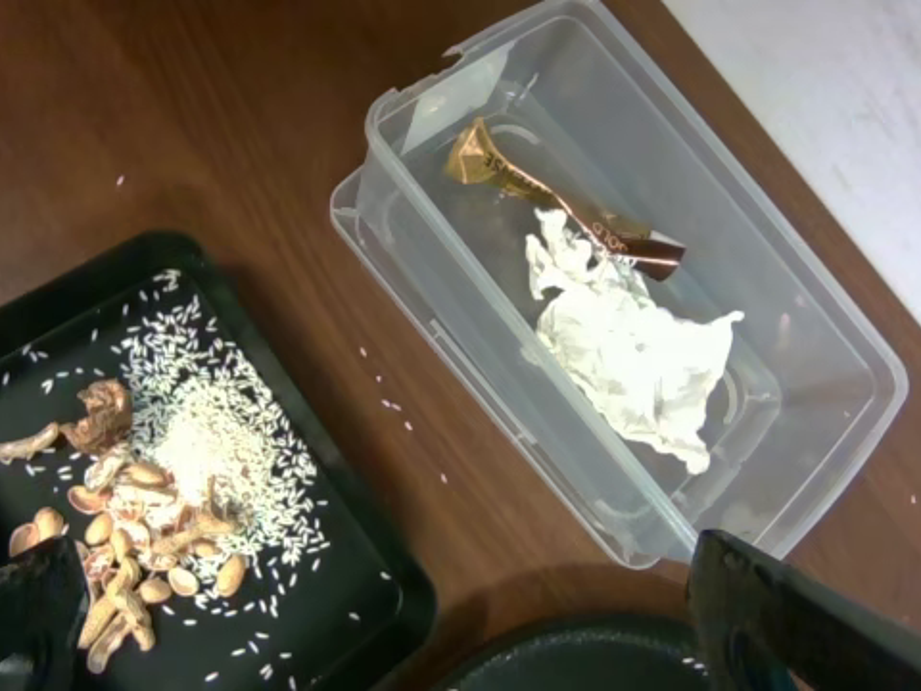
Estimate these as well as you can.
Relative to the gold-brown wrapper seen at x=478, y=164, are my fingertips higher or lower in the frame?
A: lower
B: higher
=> A
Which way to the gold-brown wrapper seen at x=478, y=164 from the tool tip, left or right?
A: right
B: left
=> A
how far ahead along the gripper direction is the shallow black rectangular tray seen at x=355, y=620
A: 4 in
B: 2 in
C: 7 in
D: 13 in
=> C
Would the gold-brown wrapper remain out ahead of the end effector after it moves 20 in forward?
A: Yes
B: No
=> B
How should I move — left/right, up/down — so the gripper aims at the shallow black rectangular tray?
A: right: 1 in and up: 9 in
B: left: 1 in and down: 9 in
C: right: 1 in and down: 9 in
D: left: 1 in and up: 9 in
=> B
